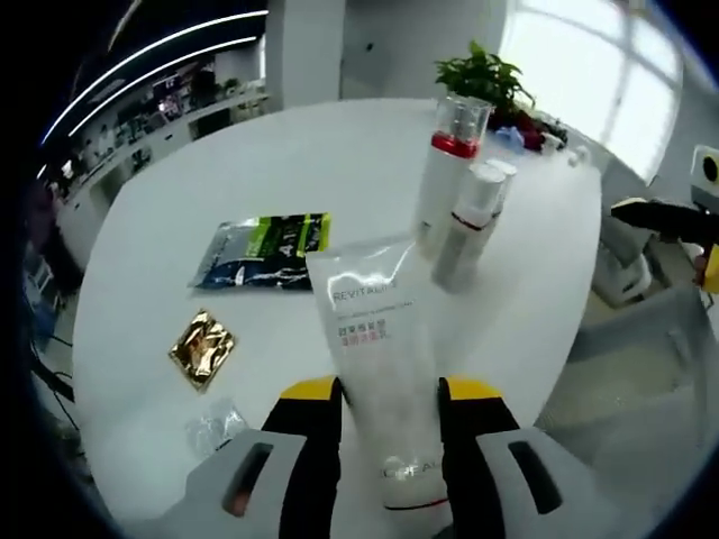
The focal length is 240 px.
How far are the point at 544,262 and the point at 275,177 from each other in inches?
17.51

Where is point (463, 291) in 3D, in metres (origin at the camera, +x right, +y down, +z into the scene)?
(0.083, 0.015, 0.233)

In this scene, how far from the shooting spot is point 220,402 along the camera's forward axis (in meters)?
0.14

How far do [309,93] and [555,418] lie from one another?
3045mm

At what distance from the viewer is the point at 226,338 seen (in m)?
0.18

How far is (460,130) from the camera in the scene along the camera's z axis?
0.516ft

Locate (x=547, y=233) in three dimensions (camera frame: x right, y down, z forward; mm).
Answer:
(279, -74, 324)

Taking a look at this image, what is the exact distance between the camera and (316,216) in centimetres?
28.9

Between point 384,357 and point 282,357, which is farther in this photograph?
point 282,357

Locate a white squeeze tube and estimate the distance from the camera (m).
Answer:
[383, 371], 0.095 m

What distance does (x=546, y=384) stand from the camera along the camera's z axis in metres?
0.17

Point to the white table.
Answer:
(169, 225)

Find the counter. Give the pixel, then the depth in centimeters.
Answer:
[202,180], 36.5 centimeters

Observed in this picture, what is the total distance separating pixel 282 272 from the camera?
228 millimetres

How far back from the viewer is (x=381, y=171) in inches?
15.18

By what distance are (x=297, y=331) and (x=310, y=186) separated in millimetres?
241

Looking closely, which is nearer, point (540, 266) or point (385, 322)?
point (385, 322)

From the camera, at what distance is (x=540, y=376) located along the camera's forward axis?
0.17 m

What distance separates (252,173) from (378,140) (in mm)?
296
